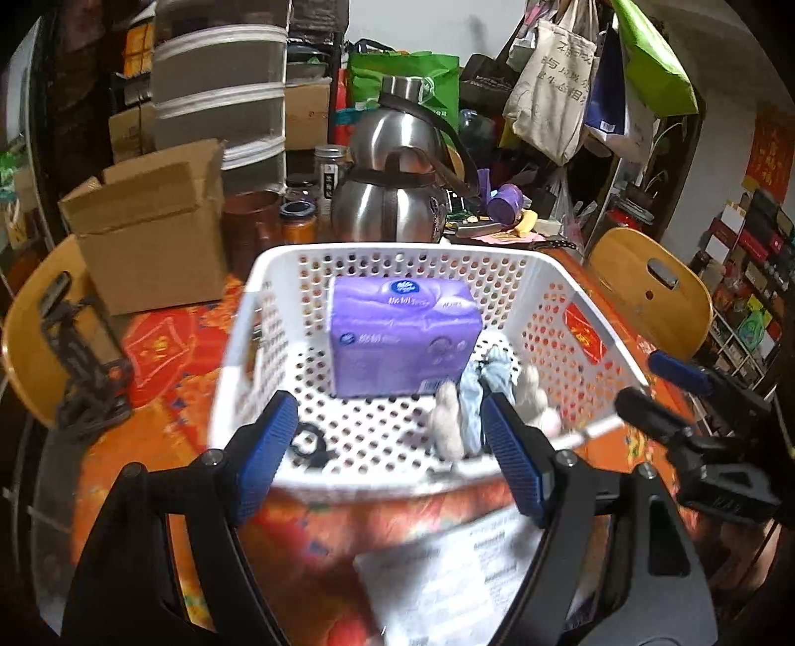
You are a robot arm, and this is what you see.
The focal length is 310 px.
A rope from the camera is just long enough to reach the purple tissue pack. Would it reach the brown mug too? no
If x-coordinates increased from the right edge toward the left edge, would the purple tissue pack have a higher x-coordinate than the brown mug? no
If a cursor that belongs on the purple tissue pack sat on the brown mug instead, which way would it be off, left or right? left
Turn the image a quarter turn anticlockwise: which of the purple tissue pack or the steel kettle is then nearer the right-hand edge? the purple tissue pack
